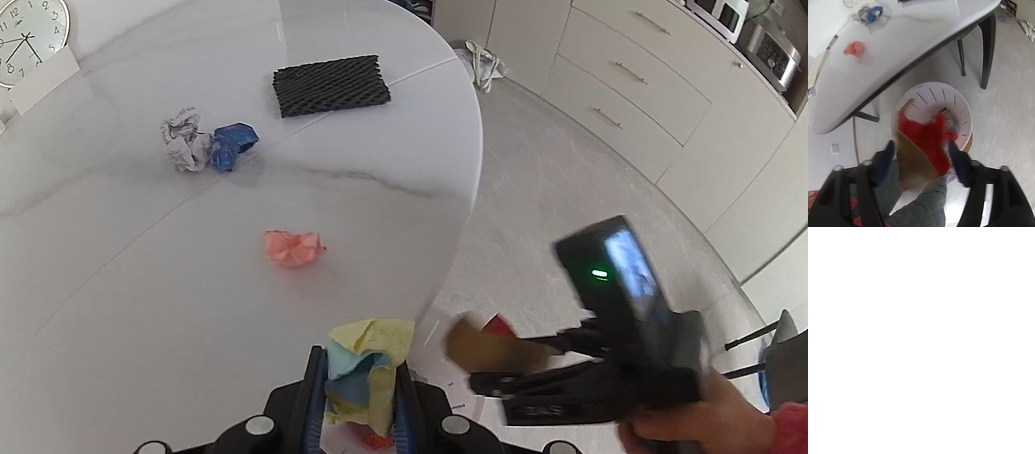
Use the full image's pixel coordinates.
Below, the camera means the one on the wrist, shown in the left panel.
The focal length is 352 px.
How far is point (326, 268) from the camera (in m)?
0.267
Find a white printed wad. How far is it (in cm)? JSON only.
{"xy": [183, 139], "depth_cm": 29.2}
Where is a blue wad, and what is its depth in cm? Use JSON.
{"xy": [234, 141], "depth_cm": 29.1}
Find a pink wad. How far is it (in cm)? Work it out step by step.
Pixel: (292, 247)
Endpoints: (264, 249), (324, 249)
Apparent size = 324 - 264 = 60 px
True size ≈ 4.4 cm
Depth = focal length * true size / apparent size = 352 * 4.4 / 60 = 25.8 cm
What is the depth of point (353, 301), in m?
0.253
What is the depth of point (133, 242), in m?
0.284
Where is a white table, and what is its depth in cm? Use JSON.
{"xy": [105, 277], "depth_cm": 26.8}
